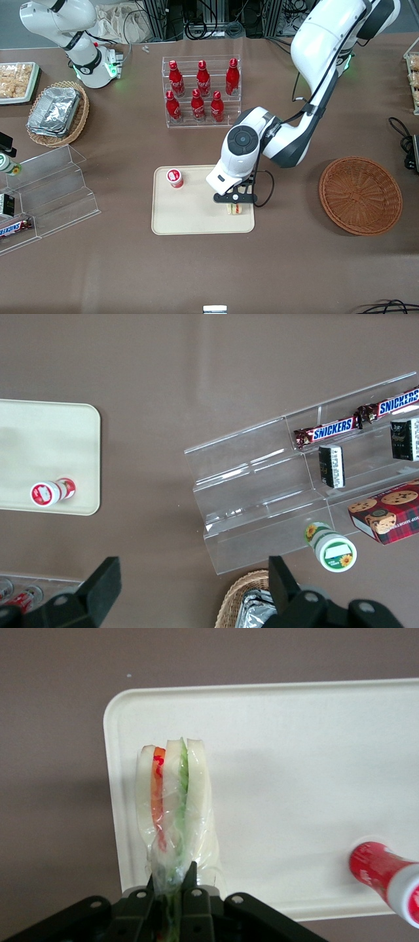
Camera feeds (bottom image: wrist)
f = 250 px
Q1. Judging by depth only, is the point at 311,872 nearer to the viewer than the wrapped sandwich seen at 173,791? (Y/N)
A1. N

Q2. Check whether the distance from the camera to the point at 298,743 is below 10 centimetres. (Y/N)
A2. N

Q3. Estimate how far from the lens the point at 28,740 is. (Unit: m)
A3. 0.265 metres

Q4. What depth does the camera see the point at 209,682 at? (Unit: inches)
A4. 10.3 inches

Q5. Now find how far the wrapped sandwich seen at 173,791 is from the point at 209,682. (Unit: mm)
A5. 146 millimetres

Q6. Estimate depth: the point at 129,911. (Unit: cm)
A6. 10.4 centimetres

